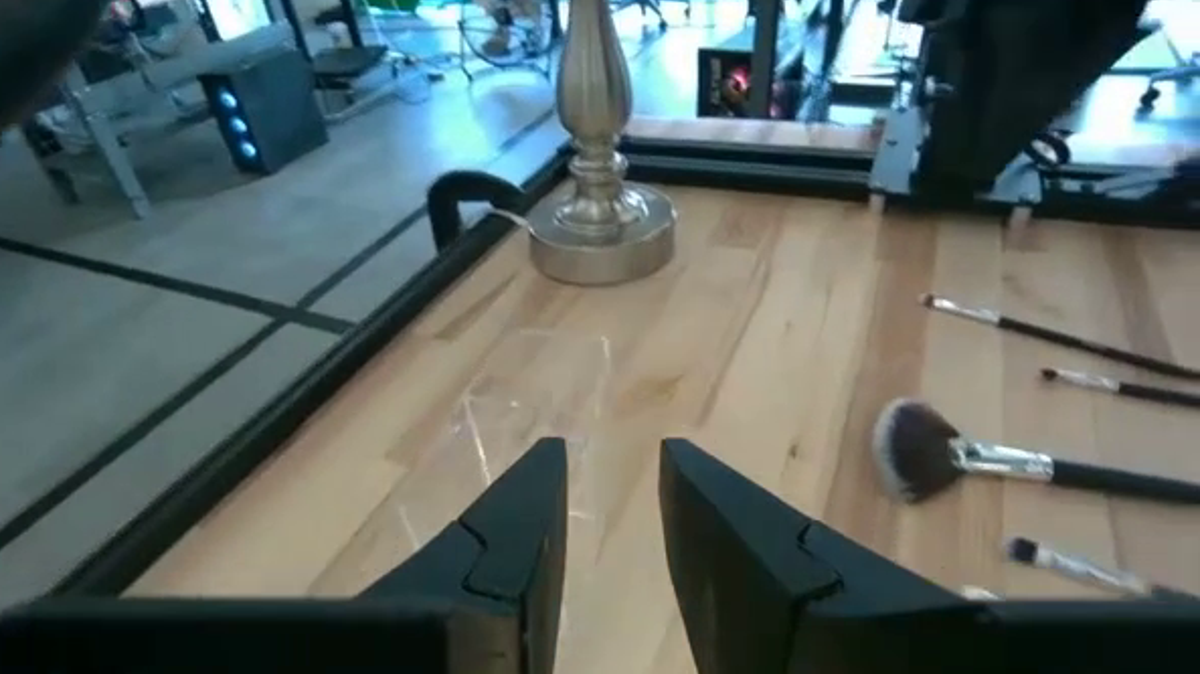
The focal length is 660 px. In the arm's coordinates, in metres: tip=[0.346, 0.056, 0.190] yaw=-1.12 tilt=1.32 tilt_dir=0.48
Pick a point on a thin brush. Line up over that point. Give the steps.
Thin brush: at (1093, 381)
Where the gripper would land: below the image
Error right in the image ≈ 0.281 m
Error up in the image ≈ 0.227 m
Image right, in the arm's axes = (cos(yaw), sin(yaw)) = (cos(-1.12), sin(-1.12)) = (0.436, -0.900)
Image up, in the arm's axes = (-sin(yaw), cos(yaw)) = (0.900, 0.436)
Move = error right × image right + error up × image up = 0.281 × (0.436, -0.900) + 0.227 × (0.900, 0.436) = (0.327, -0.154) m
Goal = tip + move = (0.346, 0.056) + (0.327, -0.154) = (0.673, -0.098) m
Length of the move = √(0.327² + (-0.154)²) = 0.361 m
Lined up before moving (within 0.02 m)? 0.361 ≥ 0.02, so no
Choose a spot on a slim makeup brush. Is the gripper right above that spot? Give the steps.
Slim makeup brush: at (986, 316)
Where the gripper would land: below the image
Error right in the image ≈ 0.255 m
Error up in the image ≈ 0.298 m
Image right, in the arm's axes = (cos(yaw), sin(yaw)) = (cos(-1.12), sin(-1.12)) = (0.436, -0.900)
Image up, in the arm's axes = (-sin(yaw), cos(yaw)) = (0.900, 0.436)
Move = error right × image right + error up × image up = 0.255 × (0.436, -0.900) + 0.298 × (0.900, 0.436) = (0.379, -0.100) m
Goal = tip + move = (0.346, 0.056) + (0.379, -0.100) = (0.725, -0.044) m
Length of the move = √(0.379² + (-0.100)²) = 0.392 m
Lined up (within 0.02 m)? 0.392 ≥ 0.02, so no
